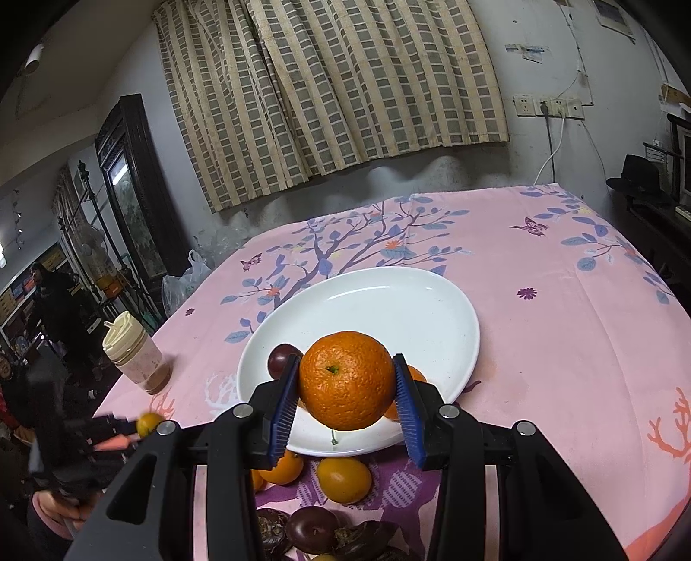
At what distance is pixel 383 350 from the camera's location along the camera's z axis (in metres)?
0.113

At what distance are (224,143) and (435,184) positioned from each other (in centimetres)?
96.8

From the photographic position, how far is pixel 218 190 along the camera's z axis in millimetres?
1192

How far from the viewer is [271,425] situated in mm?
71

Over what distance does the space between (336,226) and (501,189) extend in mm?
418

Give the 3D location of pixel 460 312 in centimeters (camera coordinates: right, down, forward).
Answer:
(11.4, 1.9, 25.2)

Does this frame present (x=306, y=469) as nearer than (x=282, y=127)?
Yes

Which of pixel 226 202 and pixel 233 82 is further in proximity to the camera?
pixel 226 202

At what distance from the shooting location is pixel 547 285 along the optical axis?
0.258m

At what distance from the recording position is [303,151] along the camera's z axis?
0.926m

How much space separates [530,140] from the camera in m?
0.731

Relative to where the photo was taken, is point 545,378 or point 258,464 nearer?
point 258,464

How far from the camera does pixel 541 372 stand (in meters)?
0.182

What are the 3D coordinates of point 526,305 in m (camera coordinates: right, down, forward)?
(0.202, 0.012, 0.251)

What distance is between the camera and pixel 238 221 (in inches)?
52.84

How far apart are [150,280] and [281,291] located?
170.7 cm

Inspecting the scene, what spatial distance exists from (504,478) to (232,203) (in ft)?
4.333

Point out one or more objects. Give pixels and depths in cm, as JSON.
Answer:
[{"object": "striped curtain", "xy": [328, 94], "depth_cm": 76.6}, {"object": "white oval plate", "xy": [431, 310], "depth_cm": 28.6}, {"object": "cream lid", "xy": [124, 332], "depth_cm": 28.4}, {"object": "yellow-orange fruit", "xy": [343, 480], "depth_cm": 14.9}]
